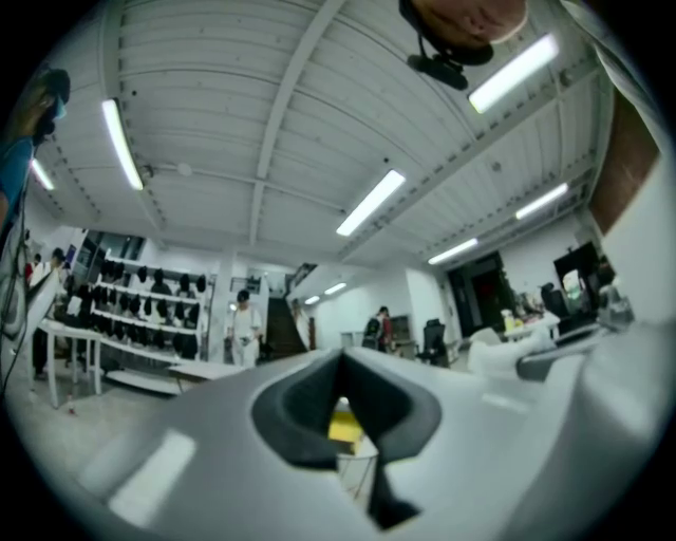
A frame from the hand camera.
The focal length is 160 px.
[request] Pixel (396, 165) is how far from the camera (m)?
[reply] ~1.701 metres
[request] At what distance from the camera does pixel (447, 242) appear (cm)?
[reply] ~339.7 centimetres
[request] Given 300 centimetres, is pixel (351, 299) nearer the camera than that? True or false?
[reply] false
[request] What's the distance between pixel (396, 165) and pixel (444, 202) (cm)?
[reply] ~122.6 centimetres
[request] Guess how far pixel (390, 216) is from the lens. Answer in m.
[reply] ~2.444 metres
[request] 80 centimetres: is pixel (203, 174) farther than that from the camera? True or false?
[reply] true
